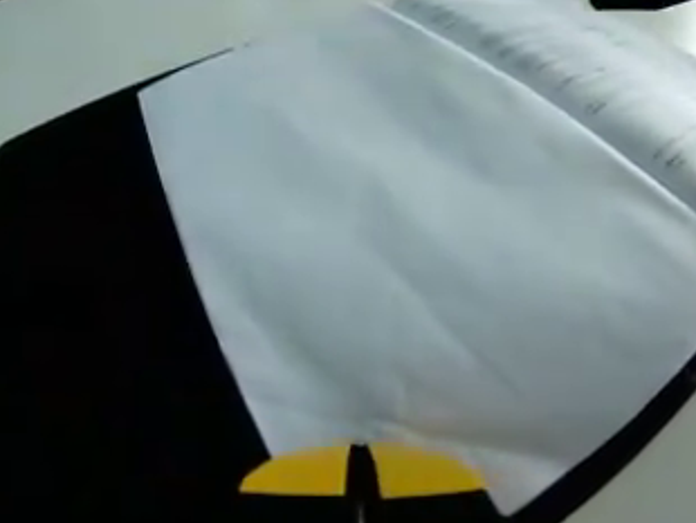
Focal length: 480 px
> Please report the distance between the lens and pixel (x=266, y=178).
Approximately 8.0 in
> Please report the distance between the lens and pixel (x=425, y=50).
Approximately 10.2 in
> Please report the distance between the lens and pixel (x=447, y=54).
Approximately 10.0 in
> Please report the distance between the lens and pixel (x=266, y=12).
Approximately 13.7 in
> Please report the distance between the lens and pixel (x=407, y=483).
Approximately 3.3 in
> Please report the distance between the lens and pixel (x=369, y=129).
Approximately 8.6 in
